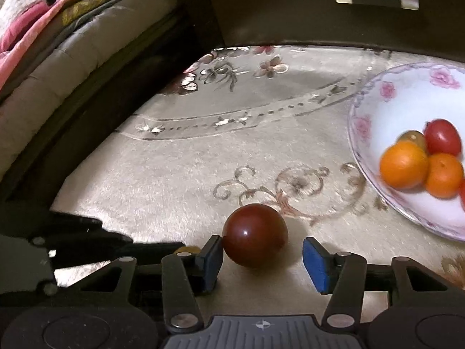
Which image half, right or left, should the arm drop a lid in so it shares a side with the part of the white floral plate at (454, 97)? right
Would the part of the white floral plate at (454, 97) be in the half of this photo touching the neighbouring image if the neighbour went on the right? yes
